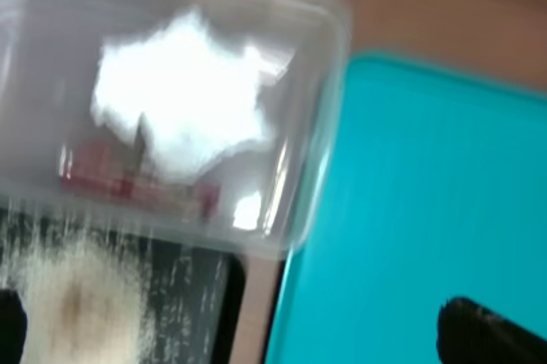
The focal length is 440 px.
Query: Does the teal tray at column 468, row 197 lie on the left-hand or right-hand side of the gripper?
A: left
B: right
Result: B
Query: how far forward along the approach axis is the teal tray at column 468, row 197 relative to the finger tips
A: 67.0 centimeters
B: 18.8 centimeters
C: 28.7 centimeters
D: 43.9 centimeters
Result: C
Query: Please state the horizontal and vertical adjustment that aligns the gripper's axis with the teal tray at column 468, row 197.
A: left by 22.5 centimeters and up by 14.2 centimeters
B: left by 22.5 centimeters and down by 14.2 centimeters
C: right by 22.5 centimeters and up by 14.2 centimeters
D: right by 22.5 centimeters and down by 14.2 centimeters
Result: D
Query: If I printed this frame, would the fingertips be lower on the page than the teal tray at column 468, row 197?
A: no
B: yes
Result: B
